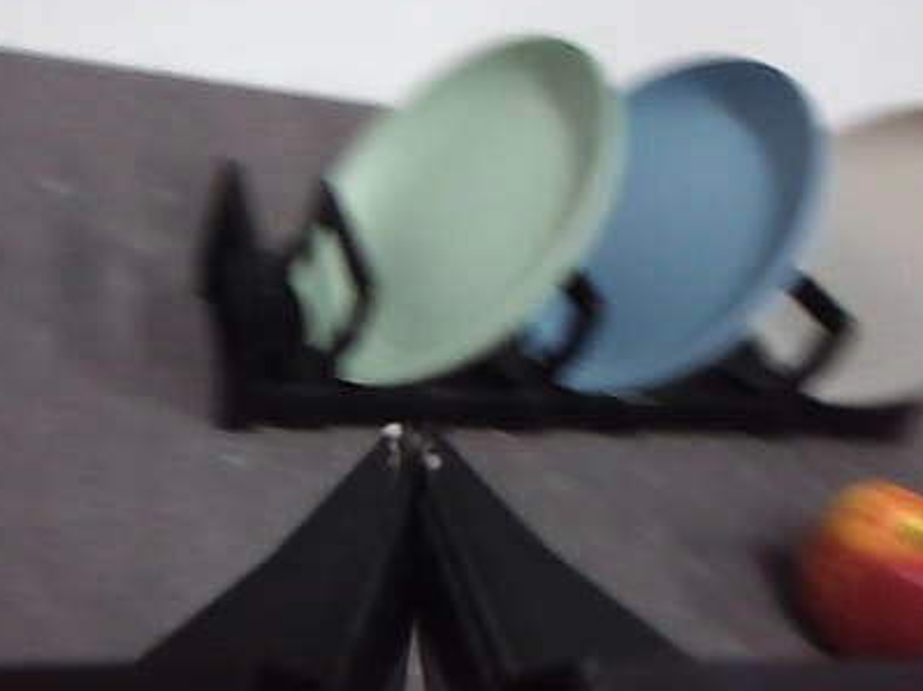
If the picture stays fixed, which way must the frame move to put the apple in the centre, right or left? Answer: Right
One statement says the apple is right of the image centre; another says it is left. Which should be accepted, the first or the second? Answer: The first
